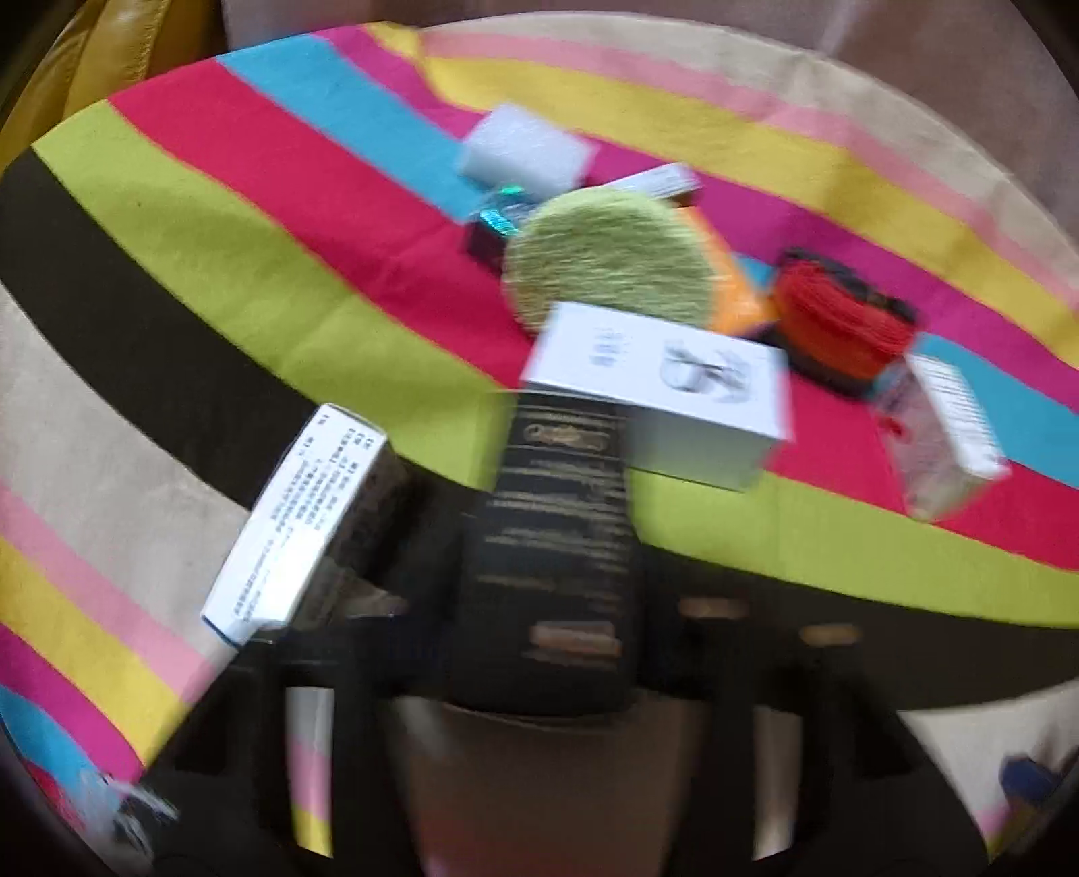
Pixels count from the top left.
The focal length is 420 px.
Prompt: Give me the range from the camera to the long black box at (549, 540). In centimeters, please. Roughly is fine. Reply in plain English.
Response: The long black box at (549, 540) sits 9 centimeters from the camera.

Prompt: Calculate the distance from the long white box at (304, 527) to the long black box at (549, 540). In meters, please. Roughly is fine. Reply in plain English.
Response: The actual distance between the long white box at (304, 527) and the long black box at (549, 540) is close to 0.06 meters.

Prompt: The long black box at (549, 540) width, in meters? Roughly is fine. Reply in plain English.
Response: The long black box at (549, 540) measures 0.04 meters across.

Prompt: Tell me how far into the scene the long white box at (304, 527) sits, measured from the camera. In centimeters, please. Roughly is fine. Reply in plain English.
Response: The estimated depth of the long white box at (304, 527) from the camera is 9 centimeters.

